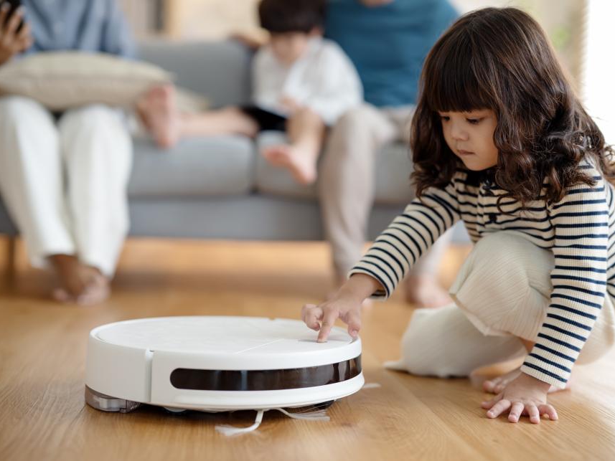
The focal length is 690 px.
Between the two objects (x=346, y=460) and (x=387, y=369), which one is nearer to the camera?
(x=346, y=460)

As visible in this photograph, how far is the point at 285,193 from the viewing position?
165 cm

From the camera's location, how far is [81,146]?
151cm

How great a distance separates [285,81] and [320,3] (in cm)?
26

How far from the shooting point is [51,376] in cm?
85

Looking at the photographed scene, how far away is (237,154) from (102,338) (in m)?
0.97

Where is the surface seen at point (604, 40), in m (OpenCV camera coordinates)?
(1.41, -0.90, 3.23)

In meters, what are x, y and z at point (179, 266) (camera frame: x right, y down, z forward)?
(-0.44, 0.12, 2.36)

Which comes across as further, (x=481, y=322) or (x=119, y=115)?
(x=119, y=115)

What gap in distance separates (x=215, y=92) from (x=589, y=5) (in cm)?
212

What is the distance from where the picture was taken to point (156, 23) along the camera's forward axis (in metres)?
3.64

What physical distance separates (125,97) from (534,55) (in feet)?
3.56

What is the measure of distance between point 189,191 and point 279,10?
0.56m

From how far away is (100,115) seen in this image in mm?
1565

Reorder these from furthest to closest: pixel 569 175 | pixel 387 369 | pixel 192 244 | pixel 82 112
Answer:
pixel 192 244 > pixel 82 112 > pixel 387 369 > pixel 569 175

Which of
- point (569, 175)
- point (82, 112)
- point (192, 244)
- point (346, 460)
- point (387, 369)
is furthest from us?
point (192, 244)

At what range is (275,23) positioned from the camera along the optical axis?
1.83 metres

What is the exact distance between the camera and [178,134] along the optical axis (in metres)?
1.64

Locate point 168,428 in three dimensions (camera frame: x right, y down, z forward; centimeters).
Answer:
(-13, 19, 66)

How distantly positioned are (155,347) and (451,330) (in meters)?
0.43

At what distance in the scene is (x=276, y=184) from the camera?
1.63 metres

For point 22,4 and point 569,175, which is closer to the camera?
point 569,175

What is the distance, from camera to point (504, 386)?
84 centimetres
